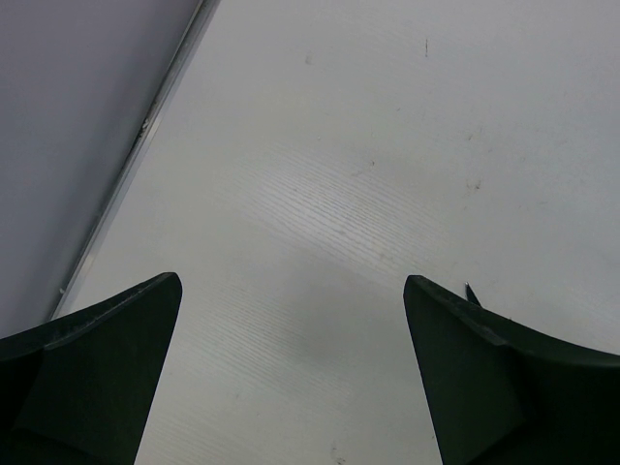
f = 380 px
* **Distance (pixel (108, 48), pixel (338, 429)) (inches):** 14.7
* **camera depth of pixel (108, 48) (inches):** 11.7
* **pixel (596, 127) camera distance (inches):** 13.0
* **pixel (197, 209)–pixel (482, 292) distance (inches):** 10.5
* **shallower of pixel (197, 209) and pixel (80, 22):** pixel (80, 22)
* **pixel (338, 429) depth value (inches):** 13.2
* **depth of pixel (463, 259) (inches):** 13.1
